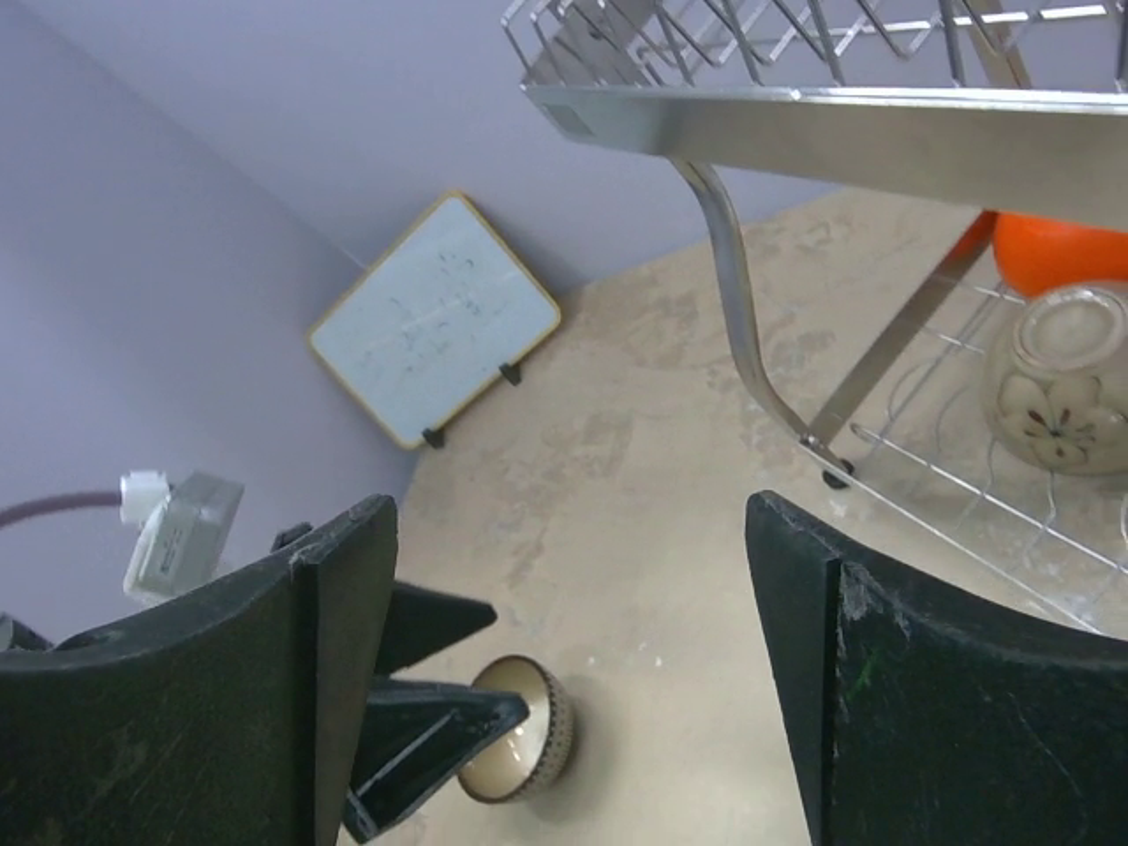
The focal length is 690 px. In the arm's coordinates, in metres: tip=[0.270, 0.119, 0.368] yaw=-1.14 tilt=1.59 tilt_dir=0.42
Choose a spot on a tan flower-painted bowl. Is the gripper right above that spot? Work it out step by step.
Tan flower-painted bowl: at (1054, 374)
Spot straight below the gripper: (1025, 801)
Offset right in the picture ≈ 0.106 m
Offset up in the picture ≈ 0.163 m
Picture right, in the arm's axes = (cos(yaw), sin(yaw)) = (cos(-1.14), sin(-1.14)) = (0.418, -0.909)
Picture up, in the arm's axes = (-sin(yaw), cos(yaw)) = (0.909, 0.418)
Move = offset right × picture right + offset up × picture up = 0.106 × (0.418, -0.909) + 0.163 × (0.909, 0.418) = (0.192, -0.028) m
Target = tip + move = (0.270, 0.119) + (0.192, -0.028) = (0.462, 0.091) m
Distance to move = √(0.192² + (-0.028)²) = 0.194 m
Lined up (within 0.02 m)? 0.194 ≥ 0.02, so no
